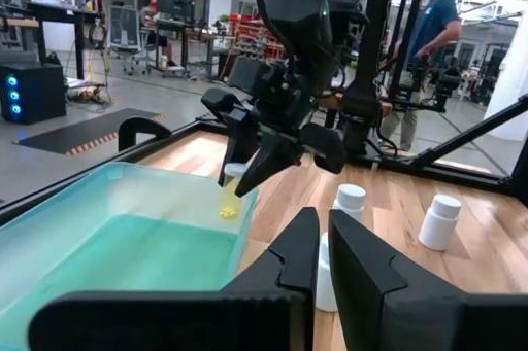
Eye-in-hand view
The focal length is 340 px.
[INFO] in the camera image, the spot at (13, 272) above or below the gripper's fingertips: below
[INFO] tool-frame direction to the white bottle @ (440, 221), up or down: down
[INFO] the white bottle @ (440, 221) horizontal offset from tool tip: 187 millimeters right
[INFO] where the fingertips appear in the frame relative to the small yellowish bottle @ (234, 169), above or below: below
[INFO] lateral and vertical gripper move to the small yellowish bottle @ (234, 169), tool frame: 79 millimeters left, 73 millimeters down
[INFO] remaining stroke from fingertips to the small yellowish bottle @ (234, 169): 256 millimeters
